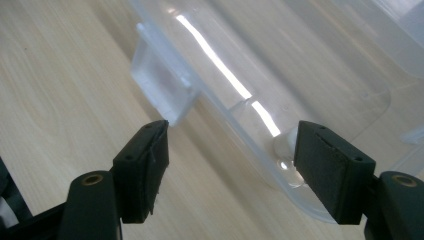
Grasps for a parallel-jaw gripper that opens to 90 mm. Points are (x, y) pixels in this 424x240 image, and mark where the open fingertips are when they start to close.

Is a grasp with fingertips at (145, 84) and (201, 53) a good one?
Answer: Yes

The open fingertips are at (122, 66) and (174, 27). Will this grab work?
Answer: Yes

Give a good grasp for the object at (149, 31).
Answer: [[133, 81], [205, 48]]

